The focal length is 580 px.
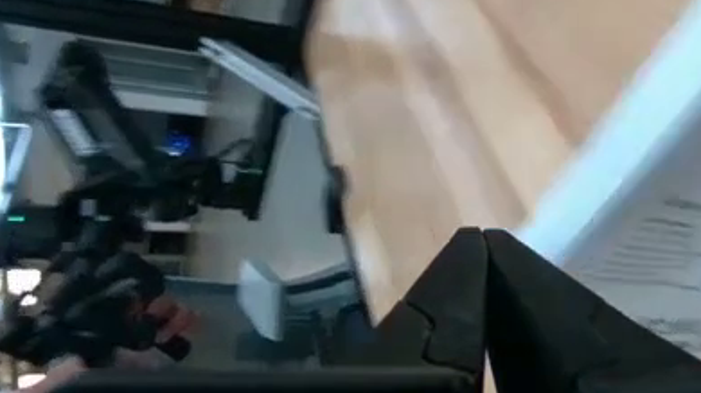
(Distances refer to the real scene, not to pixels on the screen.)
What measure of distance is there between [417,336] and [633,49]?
17.8cm

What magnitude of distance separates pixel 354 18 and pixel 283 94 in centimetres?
15.1

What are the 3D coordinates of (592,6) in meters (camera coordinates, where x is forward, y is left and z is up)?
(0.220, -0.097, 0.077)

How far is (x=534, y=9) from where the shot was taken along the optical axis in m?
0.257

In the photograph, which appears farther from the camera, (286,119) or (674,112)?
(286,119)

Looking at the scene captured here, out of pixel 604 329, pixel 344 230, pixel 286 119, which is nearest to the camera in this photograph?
pixel 604 329

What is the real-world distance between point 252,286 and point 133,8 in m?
0.634

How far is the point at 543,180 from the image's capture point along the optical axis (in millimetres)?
247

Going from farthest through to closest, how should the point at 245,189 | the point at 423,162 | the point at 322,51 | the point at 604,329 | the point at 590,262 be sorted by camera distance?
the point at 245,189, the point at 322,51, the point at 423,162, the point at 590,262, the point at 604,329

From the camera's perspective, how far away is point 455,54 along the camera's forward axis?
32.7cm

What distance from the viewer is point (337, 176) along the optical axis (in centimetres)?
50.4

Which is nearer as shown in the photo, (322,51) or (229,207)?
(322,51)

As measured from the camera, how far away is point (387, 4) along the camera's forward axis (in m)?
0.433

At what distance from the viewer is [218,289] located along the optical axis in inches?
51.79

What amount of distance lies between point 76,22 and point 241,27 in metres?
0.159

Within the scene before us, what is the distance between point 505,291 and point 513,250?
0.041 ft

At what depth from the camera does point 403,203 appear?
0.385 metres

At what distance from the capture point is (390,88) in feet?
1.363

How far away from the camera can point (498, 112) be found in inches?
11.08

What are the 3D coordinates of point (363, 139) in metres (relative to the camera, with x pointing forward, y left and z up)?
(0.463, -0.012, 0.046)

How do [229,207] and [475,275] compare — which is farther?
[229,207]

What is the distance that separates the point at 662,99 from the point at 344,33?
471mm

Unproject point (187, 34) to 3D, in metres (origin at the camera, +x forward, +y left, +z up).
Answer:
(0.634, 0.171, 0.173)
